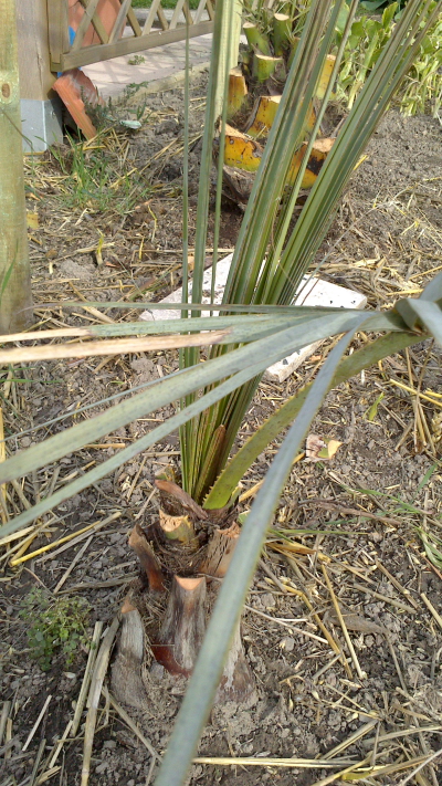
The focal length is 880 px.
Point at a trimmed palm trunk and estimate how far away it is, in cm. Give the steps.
Pixel: (186, 597)
Opposite edges: (146, 705), (181, 489)
Size in the image = √((181 − 146)² + (705 − 489)²) = 219 px
True size ≈ 24.5 cm
Depth = focal length × true size / size in the image = 880 × 24.5 / 219 = 98.4 cm
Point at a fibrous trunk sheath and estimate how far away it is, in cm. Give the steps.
Pixel: (182, 626)
Opposite edges: (172, 673), (191, 578)
Size in the image = √((191 − 172)² + (673 − 578)²) = 97 px
True size ≈ 11.0 cm
Depth = focal length × true size / size in the image = 880 × 11.0 / 97 = 99.8 cm
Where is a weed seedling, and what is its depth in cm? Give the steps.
Pixel: (54, 626)
Opposite edges: (44, 589), (66, 664)
Size in the image = √((66 − 44)² + (664 − 589)²) = 78 px
True size ≈ 9.5 cm
Depth = focal length × true size / size in the image = 880 × 9.5 / 78 = 107.2 cm
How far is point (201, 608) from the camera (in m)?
0.978
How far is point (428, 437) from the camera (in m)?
1.448
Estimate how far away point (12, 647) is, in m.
1.075
